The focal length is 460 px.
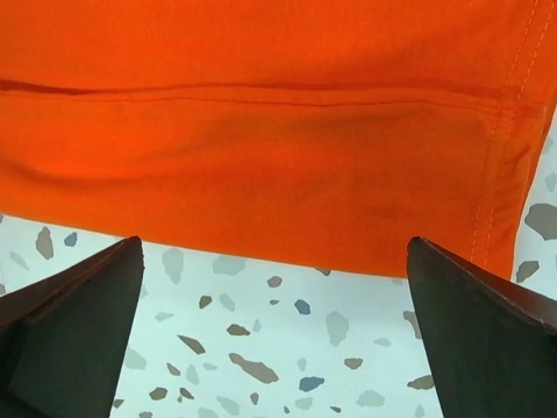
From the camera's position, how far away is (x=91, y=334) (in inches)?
4.28

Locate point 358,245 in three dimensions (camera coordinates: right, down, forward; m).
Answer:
(0.040, 0.018, 0.229)

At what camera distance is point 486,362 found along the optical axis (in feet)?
0.309

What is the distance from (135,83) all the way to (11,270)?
152mm

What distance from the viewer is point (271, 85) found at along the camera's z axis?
212 millimetres

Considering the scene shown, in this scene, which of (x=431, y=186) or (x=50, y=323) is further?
(x=431, y=186)

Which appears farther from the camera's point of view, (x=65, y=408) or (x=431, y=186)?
(x=431, y=186)

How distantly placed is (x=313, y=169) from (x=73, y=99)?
128 millimetres

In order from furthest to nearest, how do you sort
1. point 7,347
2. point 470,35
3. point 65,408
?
1. point 470,35
2. point 65,408
3. point 7,347

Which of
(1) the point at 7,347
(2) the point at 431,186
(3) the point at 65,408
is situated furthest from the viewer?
(2) the point at 431,186

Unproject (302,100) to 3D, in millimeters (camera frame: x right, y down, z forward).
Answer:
(11, -50, 210)

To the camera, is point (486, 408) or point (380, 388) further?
point (380, 388)

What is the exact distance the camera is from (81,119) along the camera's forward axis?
0.769 ft

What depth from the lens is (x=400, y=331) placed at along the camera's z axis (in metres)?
0.243

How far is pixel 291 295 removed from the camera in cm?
24.9

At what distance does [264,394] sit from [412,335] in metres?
0.095

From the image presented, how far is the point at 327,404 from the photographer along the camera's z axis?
267 millimetres

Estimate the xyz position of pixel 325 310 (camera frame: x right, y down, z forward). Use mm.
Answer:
(25, 54, 248)

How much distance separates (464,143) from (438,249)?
9.3 cm

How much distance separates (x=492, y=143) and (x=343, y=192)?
0.070 meters

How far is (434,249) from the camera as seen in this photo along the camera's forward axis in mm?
128

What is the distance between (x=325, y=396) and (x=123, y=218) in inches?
5.98

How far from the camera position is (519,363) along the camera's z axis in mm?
82
